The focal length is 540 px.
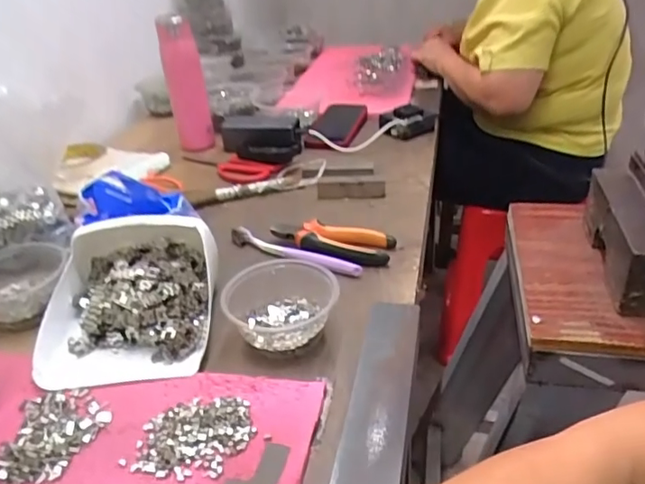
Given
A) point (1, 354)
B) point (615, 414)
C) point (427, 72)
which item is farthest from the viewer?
point (427, 72)

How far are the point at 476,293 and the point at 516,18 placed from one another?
65.2 centimetres

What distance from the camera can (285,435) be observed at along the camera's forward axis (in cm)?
41.8

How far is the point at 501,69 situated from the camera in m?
1.037

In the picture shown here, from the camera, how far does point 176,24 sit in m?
0.833

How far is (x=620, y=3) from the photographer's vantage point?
102.1 centimetres

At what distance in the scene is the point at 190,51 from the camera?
877mm

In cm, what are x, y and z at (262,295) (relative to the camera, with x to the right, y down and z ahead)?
(-6.0, 5.4, 54.9)

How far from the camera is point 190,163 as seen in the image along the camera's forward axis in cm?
91.7

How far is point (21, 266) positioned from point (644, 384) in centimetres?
70.0

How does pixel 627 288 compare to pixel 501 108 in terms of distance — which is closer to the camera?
pixel 627 288

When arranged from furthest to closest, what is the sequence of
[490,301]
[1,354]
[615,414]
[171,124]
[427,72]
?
[427,72]
[171,124]
[490,301]
[1,354]
[615,414]

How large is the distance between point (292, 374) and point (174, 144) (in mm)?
653

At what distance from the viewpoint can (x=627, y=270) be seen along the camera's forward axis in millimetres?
553

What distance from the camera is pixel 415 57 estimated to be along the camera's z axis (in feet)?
4.220

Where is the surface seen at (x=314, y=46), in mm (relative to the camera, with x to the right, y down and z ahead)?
(-22, -537, 1498)

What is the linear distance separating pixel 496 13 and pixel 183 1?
2.265 feet

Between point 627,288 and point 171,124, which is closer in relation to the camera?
point 627,288

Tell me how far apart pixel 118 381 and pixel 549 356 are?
1.391 ft

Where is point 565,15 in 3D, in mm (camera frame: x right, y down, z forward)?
(453, -422, 1002)

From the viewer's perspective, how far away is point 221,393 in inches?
18.09

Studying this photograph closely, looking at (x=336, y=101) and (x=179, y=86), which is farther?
(x=336, y=101)

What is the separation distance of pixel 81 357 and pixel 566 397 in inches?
19.69
